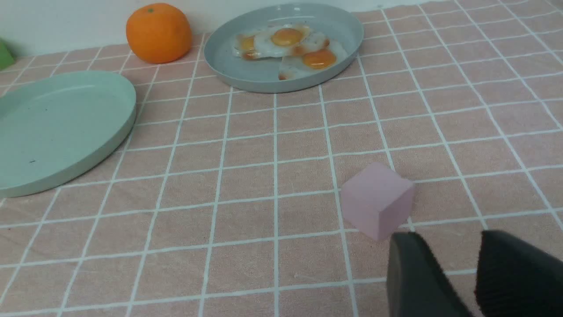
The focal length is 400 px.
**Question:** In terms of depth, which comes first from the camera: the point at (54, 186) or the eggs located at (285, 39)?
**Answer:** The point at (54, 186).

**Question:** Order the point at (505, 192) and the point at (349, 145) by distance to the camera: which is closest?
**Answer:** The point at (505, 192).

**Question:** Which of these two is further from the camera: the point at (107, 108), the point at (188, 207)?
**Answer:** The point at (107, 108).

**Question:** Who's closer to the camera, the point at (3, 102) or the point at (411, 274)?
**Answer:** The point at (411, 274).

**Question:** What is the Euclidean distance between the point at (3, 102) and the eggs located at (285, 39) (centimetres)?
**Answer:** 32.6 centimetres.

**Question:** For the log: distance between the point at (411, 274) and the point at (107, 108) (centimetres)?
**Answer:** 41.9 centimetres.

